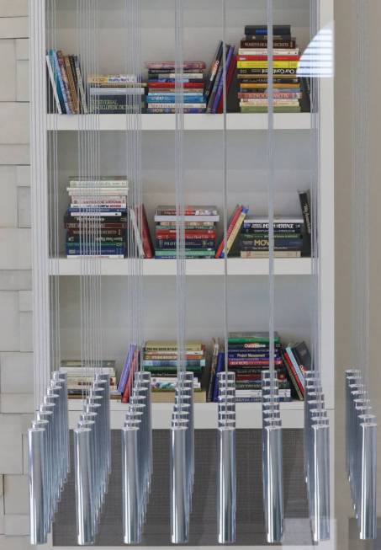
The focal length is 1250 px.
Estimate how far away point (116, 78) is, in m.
4.956
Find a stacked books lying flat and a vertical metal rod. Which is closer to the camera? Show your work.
Stacked books lying flat: pixel (259, 71), depth ≈ 499.3 cm
Vertical metal rod: pixel (37, 486), depth ≈ 350.2 cm
Comparison: 350.2 < 499.3
Closer: vertical metal rod
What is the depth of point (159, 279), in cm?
502.5
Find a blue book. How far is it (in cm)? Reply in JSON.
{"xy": [222, 80], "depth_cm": 496.3}
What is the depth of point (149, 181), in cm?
505.1
